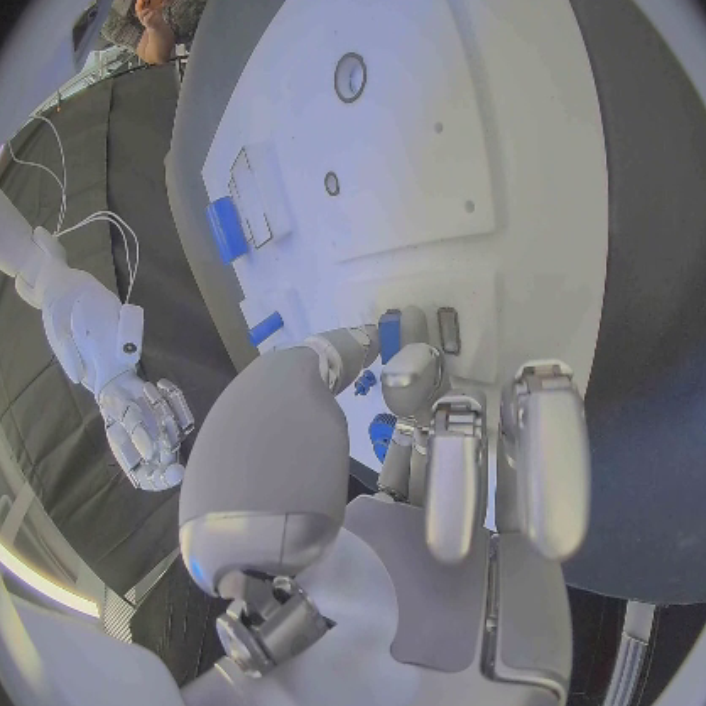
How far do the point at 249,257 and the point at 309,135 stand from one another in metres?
0.176

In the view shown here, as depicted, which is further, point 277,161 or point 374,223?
point 277,161

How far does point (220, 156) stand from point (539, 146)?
30.7cm

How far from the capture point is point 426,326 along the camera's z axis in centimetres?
12.8

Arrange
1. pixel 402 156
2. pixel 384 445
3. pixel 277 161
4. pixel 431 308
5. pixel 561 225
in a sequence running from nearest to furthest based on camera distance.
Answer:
1. pixel 561 225
2. pixel 402 156
3. pixel 431 308
4. pixel 277 161
5. pixel 384 445

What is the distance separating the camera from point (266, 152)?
15.7cm

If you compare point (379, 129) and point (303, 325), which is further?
point (303, 325)

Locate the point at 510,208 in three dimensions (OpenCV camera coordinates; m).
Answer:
(0.068, -0.052, 0.078)

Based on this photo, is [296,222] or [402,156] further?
[296,222]

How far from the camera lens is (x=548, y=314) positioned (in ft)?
0.278

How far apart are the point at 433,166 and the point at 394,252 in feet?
0.163

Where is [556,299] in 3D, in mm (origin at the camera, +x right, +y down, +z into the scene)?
(94, -21, 79)

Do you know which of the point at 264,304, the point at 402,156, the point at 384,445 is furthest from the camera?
the point at 264,304

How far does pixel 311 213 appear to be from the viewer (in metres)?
0.157

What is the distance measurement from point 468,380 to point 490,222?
77 mm

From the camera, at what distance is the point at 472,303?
0.105m

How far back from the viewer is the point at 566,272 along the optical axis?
0.235ft

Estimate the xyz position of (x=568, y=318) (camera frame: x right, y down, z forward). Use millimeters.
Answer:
(101, -15, 78)

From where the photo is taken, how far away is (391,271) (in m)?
0.139

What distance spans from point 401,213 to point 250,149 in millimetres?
139

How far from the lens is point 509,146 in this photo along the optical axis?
0.220 ft

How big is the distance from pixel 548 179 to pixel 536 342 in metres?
0.063

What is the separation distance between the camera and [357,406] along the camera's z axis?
0.838ft
